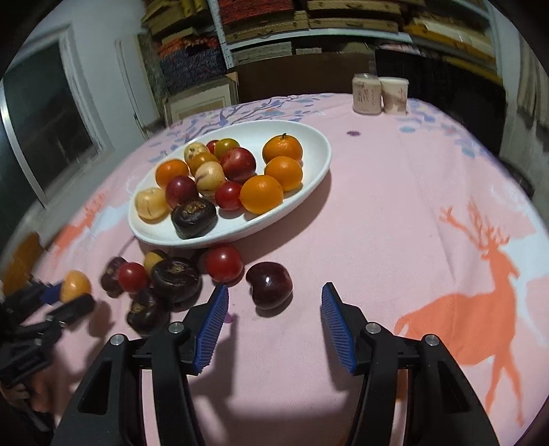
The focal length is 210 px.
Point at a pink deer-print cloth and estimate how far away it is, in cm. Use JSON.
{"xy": [429, 213], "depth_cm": 16.3}
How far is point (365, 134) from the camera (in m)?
0.304
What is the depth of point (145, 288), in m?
0.147
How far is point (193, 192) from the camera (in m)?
0.212
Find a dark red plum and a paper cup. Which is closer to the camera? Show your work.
Dark red plum: at (269, 285), depth: about 12.8 cm
Paper cup: at (395, 90), depth: about 31.8 cm
Comparison: 12.8 < 31.8
Closer: dark red plum
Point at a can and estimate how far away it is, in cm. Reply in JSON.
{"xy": [366, 93], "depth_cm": 33.8}
